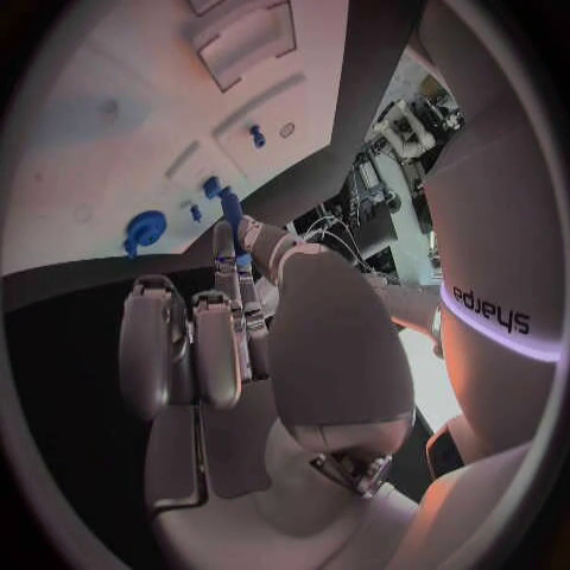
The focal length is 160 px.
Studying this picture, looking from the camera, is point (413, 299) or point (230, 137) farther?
point (413, 299)

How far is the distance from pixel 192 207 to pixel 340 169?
408 mm

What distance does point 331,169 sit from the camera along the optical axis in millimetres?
382

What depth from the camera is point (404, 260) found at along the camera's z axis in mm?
2660

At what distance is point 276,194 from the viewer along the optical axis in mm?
369

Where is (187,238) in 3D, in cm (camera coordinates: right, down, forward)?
(-20.5, -8.1, 30.9)

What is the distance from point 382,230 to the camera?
4.369 feet

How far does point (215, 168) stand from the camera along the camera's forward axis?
0.18 m

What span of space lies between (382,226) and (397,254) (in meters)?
1.86

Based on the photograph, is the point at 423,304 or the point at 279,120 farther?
the point at 423,304

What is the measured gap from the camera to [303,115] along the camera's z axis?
0.17 m

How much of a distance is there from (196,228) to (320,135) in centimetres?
27.6

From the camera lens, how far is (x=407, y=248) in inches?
101.76

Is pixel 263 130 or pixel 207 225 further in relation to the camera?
pixel 207 225

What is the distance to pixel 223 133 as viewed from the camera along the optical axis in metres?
0.14

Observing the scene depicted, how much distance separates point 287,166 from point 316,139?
0.227 feet

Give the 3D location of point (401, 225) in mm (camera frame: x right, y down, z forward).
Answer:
(2337, -922, 2488)
